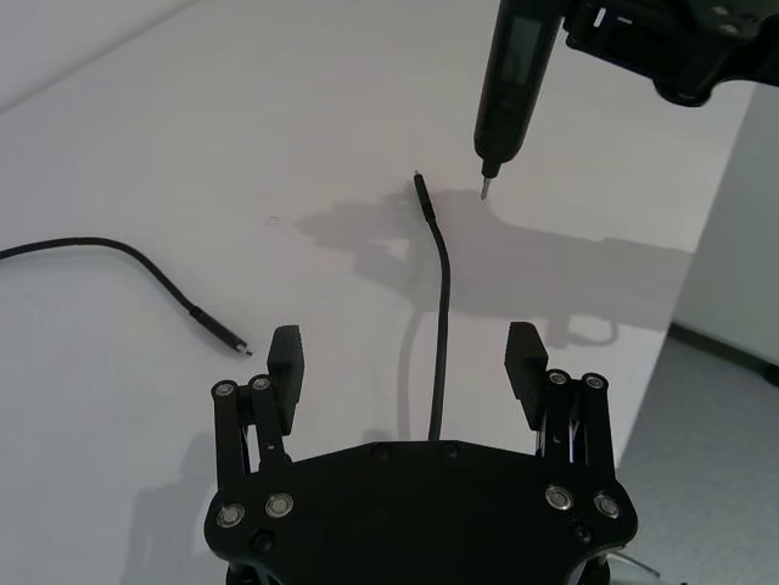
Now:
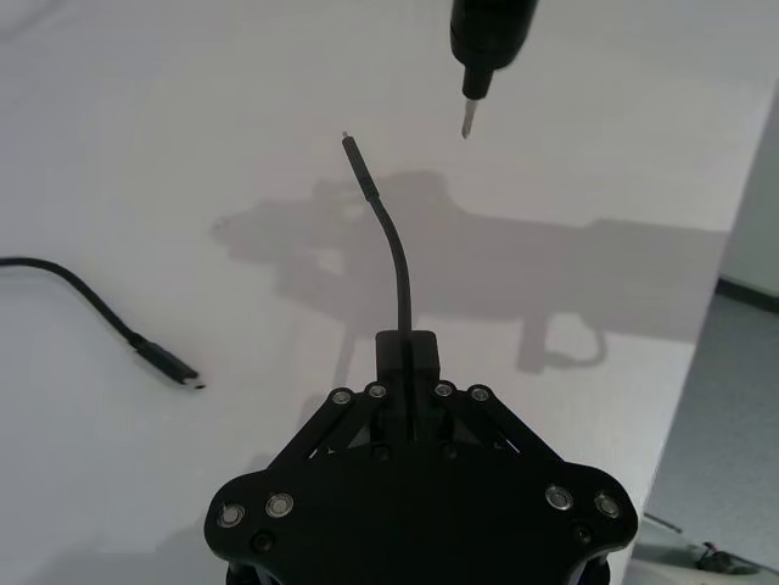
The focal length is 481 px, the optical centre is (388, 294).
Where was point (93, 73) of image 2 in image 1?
[166, 95]
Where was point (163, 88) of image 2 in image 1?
[225, 111]
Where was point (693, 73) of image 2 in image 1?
[672, 137]
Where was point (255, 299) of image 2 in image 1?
[300, 284]
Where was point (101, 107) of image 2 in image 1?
[173, 123]
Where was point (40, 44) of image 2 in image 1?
[122, 69]
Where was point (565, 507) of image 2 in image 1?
on the gripper
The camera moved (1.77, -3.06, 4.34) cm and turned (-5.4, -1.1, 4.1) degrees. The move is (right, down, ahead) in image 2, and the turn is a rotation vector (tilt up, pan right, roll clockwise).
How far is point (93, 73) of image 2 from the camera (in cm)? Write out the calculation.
In image 1: (166, 95)
Lens distortion: small
With the camera's turn undone = (166, 95) rotated by (5.4, 1.1, -4.1) degrees = (152, 59)
Shift in x = 152 - 93 = 59 px
Pixels from centre = 152 - 388 = -236 px
Depth = (focal length * move right - pixels from centre * move ahead) / shift = (481 * 1.77 - (-236) * 4.34) / 59 = (851.37 - (-1024.24)) / 59 = 1875.61 / 59 = 31.8 cm
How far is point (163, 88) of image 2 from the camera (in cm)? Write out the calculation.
In image 1: (225, 111)
Lens distortion: small
With the camera's turn undone = (225, 111) rotated by (5.4, 1.1, -4.1) degrees = (214, 71)
Shift in x = 214 - 163 = 51 px
Pixels from centre = 214 - 388 = -174 px
Depth = (focal length * move right - pixels from centre * move ahead) / shift = (481 * 1.77 - (-174) * 4.34) / 51 = (851.37 - (-755.16)) / 51 = 1606.53 / 51 = 31.5 cm
